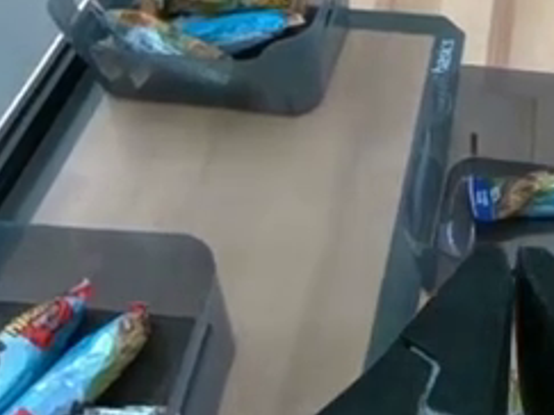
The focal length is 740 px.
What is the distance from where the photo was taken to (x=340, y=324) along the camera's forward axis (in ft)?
1.480

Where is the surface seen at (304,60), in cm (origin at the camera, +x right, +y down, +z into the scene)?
(2.0, -10.4, 52.8)

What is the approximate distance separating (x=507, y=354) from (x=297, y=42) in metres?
0.461

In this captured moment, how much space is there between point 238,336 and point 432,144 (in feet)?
0.594

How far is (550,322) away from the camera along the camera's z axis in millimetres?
78

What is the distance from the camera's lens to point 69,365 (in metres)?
0.427

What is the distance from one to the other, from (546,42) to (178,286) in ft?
1.108

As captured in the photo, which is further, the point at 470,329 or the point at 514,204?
the point at 514,204

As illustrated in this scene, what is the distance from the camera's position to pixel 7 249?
1.485 feet

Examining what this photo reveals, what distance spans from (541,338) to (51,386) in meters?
0.372

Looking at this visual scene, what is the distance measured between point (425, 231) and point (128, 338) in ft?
0.600

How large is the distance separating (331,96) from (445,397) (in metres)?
0.511

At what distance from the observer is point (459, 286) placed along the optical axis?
0.088 metres

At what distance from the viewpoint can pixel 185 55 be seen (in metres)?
0.552

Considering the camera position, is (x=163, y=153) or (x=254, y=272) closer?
(x=254, y=272)

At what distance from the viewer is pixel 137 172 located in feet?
1.817

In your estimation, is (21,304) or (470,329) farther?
(21,304)

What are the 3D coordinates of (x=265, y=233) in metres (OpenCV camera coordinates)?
(-0.005, 0.017, 0.500)

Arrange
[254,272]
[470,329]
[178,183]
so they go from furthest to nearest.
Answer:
1. [178,183]
2. [254,272]
3. [470,329]

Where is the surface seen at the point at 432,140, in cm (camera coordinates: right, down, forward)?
(10.9, -4.7, 51.0)

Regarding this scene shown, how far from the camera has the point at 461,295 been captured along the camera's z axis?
3.34 inches

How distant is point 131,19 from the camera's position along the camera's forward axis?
0.568m

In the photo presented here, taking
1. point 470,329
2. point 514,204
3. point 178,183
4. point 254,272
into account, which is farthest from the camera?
point 178,183
